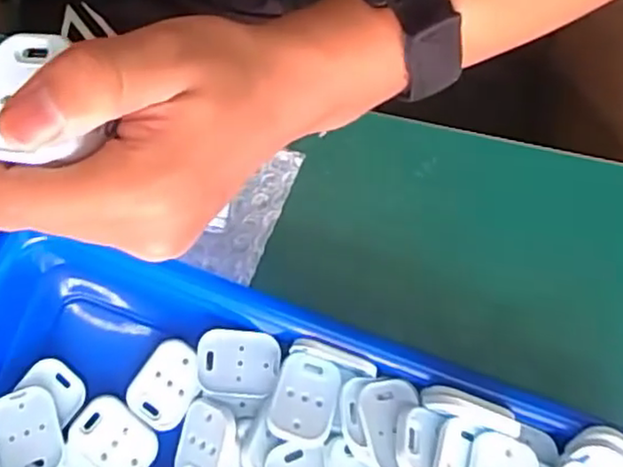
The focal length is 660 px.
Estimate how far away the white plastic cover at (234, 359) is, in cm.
31.8
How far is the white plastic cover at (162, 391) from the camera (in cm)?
31.7
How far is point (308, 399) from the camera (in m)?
0.30
